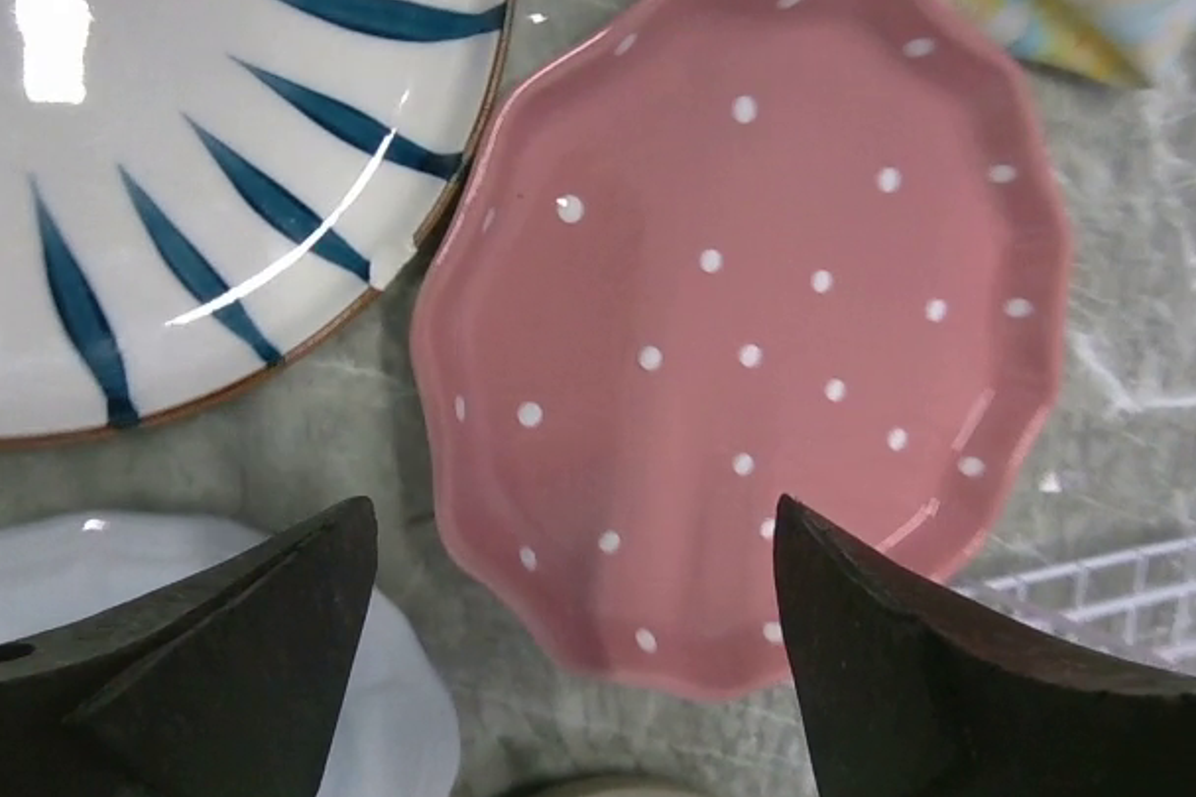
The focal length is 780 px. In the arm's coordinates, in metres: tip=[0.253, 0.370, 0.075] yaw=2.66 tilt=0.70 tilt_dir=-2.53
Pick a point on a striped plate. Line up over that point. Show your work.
Striped plate: pixel (209, 150)
Where the gripper would land: (507, 446)
Error right in the picture ≈ -0.060 m
Error up in the picture ≈ 0.069 m
Picture right, in the arm's axes = (cos(yaw), sin(yaw)) = (cos(2.66), sin(2.66)) = (-0.886, 0.463)
Picture up, in the arm's axes = (-sin(yaw), cos(yaw)) = (-0.463, -0.886)
Move = error right × picture right + error up × picture up = -0.060 × (-0.886, 0.463) + 0.069 × (-0.463, -0.886) = (0.021, -0.089) m
Target = tip + move = (0.253, 0.370) + (0.021, -0.089) = (0.274, 0.281) m
Length of the move = √(0.021² + (-0.089)²) = 0.091 m
Lined up before the move (within 0.02 m)? 0.091 ≥ 0.02, so no
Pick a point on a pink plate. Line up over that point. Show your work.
Pink plate: pixel (754, 262)
Where the gripper would land: (507, 446)
Error right in the picture ≈ 0.070 m
Error up in the picture ≈ 0.043 m
Picture right, in the arm's axes = (cos(yaw), sin(yaw)) = (cos(2.66), sin(2.66)) = (-0.886, 0.463)
Picture up, in the arm's axes = (-sin(yaw), cos(yaw)) = (-0.463, -0.886)
Move = error right × picture right + error up × picture up = 0.070 × (-0.886, 0.463) + 0.043 × (-0.463, -0.886) = (-0.082, -0.006) m
Target = tip + move = (0.253, 0.370) + (-0.082, -0.006) = (0.171, 0.364) m
Length of the move = √((-0.082)² + (-0.006)²) = 0.082 m
Lined up before the move (within 0.02 m)? 0.082 ≥ 0.02, so no
